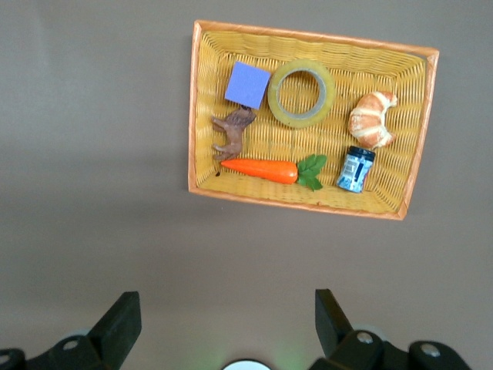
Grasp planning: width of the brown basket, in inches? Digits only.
15.5
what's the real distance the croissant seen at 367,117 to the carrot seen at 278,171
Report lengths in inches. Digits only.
7.0
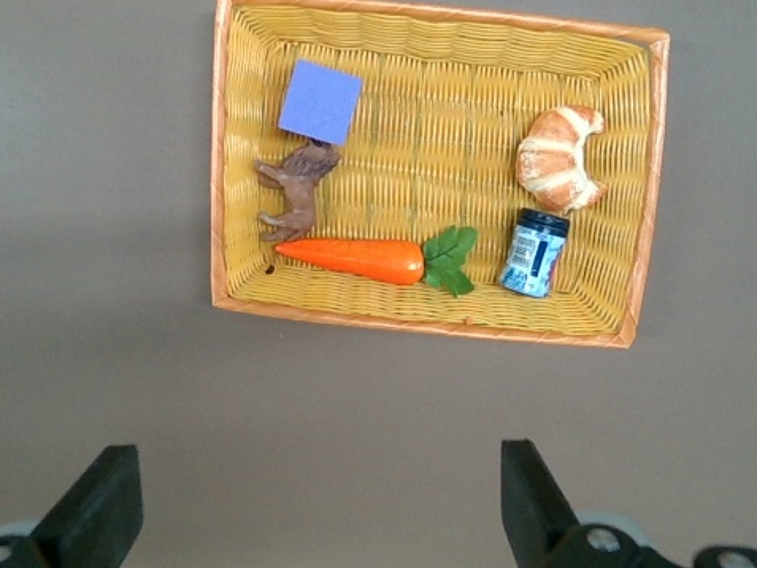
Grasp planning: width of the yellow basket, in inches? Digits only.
15.5
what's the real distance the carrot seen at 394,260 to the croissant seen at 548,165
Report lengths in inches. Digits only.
6.6
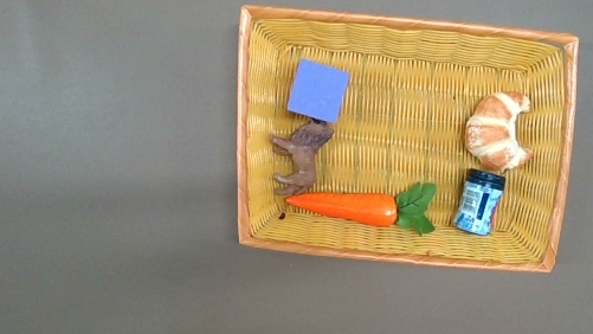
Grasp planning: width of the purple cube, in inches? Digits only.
2.3
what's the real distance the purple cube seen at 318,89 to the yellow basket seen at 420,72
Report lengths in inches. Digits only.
5.6
